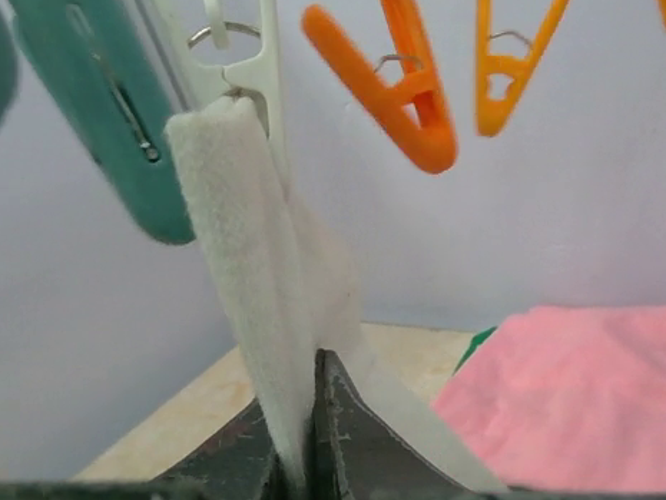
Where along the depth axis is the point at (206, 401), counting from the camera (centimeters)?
71.5

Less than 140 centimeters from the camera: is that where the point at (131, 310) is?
Yep.

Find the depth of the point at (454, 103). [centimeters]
56.8

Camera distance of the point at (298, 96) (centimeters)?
69.7

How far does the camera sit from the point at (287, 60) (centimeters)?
68.4

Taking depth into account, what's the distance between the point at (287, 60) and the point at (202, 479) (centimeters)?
65.4

